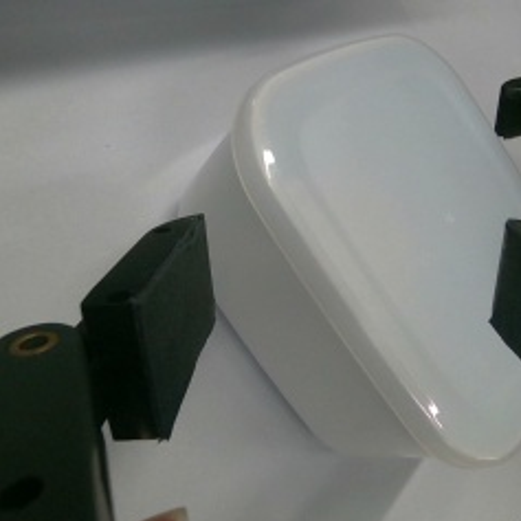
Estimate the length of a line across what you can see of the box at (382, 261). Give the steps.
Real span: about 11.5 cm
Edges: (270, 75), (502, 461)
Span in pixels = sqrt((502 - 270)^2 + (461 - 75)^2) = 450 px
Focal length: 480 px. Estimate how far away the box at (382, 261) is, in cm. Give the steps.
Depth = focal length * real span / span in pixels = 480 * 11.5 / 450 = 12.3 cm
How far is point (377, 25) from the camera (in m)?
0.278
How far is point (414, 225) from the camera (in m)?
0.134
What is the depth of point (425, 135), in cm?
15.4
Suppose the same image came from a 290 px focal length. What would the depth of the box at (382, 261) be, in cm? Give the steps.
Depth = focal length * real span / span in pixels = 290 * 11.5 / 450 = 7.4 cm
